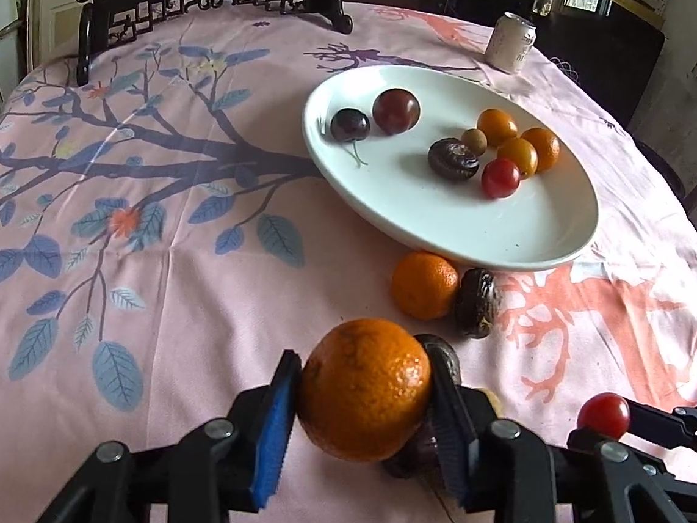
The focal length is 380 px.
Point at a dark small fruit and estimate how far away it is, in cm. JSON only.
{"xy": [453, 160], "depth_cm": 27.5}
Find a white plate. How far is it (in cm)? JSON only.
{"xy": [541, 226], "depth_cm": 27.7}
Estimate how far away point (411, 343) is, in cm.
11.0
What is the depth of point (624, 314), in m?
0.241
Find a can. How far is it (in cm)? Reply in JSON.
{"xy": [514, 36], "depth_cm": 45.0}
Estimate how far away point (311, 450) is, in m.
0.161
